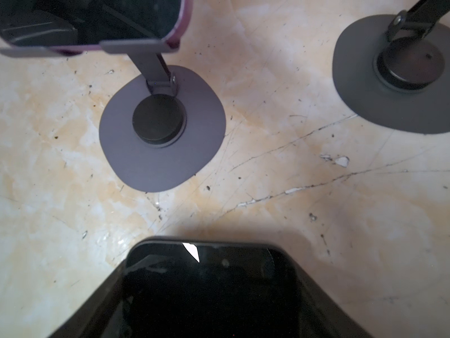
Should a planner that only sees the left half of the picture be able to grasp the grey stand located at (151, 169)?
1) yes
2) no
1
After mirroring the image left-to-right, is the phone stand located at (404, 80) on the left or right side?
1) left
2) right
1
